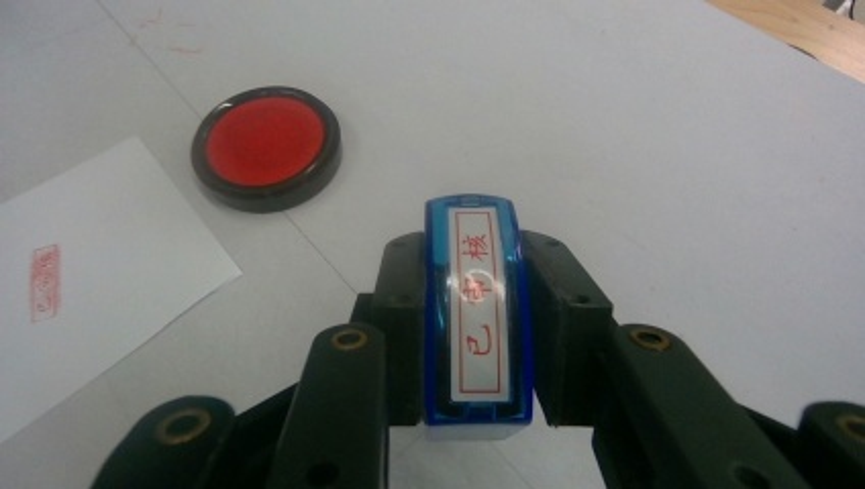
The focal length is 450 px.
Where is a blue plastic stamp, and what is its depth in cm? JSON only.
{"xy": [478, 335], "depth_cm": 8.0}
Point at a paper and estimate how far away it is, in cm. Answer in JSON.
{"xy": [115, 259], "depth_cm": 19.0}
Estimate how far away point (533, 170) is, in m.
0.22
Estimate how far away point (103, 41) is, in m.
0.26
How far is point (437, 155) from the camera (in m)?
0.22
